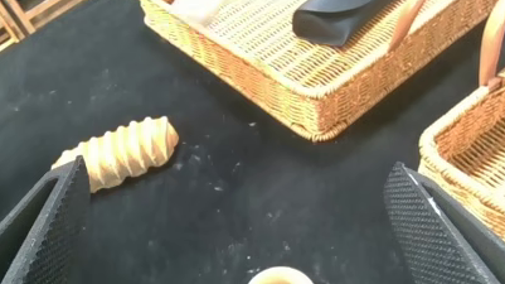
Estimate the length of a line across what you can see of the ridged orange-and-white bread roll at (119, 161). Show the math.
Physical span ≈ 5.4 cm
Endpoints: (108, 133), (126, 177)
Apparent span = √((126 - 108)² + (177 - 133)²) = 48 px
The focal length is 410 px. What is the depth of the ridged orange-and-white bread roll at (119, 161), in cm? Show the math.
Depth = focal length · physical span / apparent span = 410 · 5.4 / 48 = 46.1 cm
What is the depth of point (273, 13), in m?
0.560
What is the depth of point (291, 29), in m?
0.528
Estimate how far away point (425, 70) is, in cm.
43.9
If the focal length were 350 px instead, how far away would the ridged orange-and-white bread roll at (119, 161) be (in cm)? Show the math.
Depth = focal length · physical span / apparent span = 350 · 5.4 / 48 = 39.4 cm
